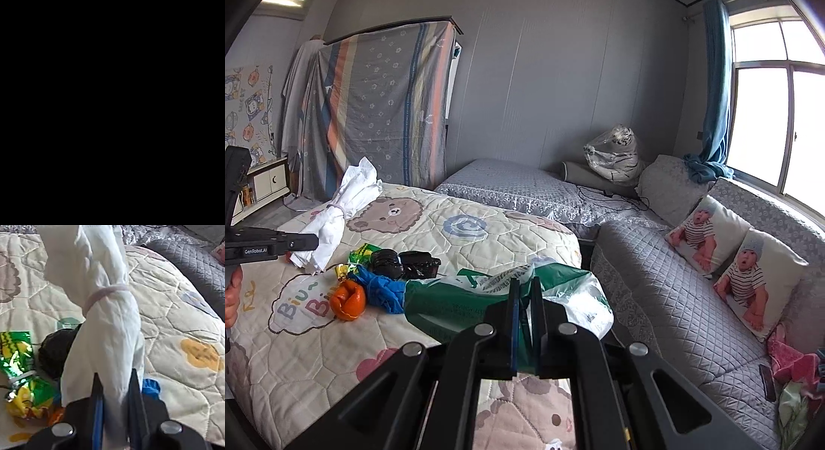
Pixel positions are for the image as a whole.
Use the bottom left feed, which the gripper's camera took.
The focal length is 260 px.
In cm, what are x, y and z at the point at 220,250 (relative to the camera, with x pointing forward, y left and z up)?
(126.3, -60.2, 47.1)

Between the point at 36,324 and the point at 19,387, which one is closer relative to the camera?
the point at 19,387

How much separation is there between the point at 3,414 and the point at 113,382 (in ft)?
0.557

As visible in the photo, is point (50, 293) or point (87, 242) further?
point (50, 293)

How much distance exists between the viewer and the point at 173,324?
38.7 cm

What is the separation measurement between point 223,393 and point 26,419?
0.235 m

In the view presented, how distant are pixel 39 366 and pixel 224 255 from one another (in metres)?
1.271

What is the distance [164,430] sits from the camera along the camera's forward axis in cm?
7.6

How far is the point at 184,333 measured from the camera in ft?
1.240

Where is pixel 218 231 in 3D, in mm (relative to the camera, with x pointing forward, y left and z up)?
(1510, -718, 706)

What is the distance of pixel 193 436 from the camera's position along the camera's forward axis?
2.87 inches

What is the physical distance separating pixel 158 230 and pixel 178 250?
0.981ft

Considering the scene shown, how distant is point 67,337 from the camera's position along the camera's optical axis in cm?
27.0

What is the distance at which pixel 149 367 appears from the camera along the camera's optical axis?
12.46 inches

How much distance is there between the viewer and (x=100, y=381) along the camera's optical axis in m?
0.100

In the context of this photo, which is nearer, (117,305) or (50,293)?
(117,305)

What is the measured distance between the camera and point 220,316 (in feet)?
2.941
